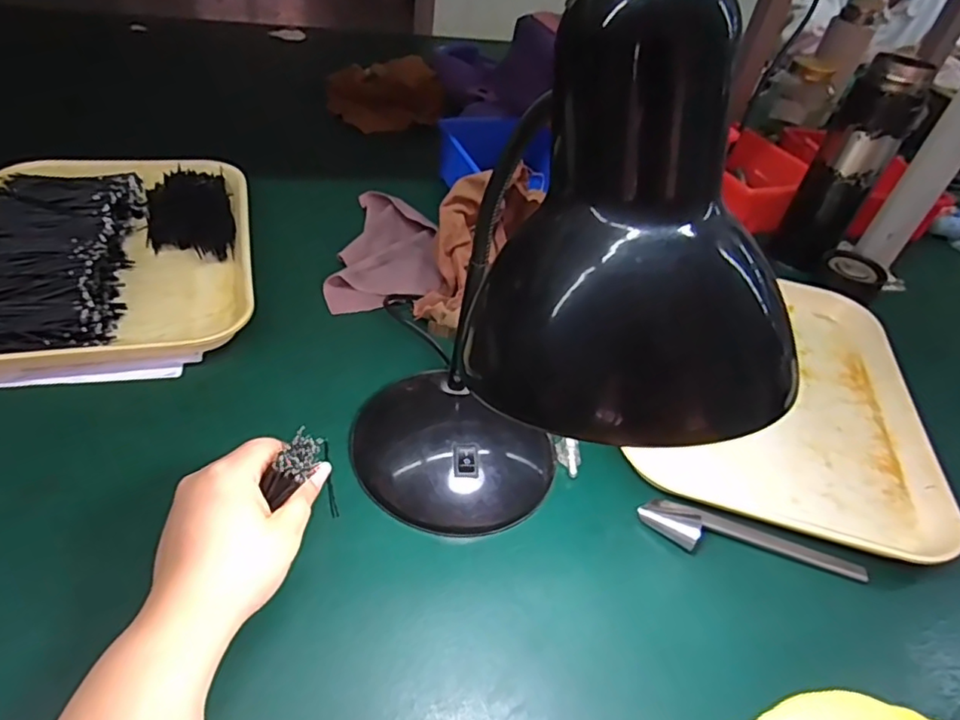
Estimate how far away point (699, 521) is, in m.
0.365
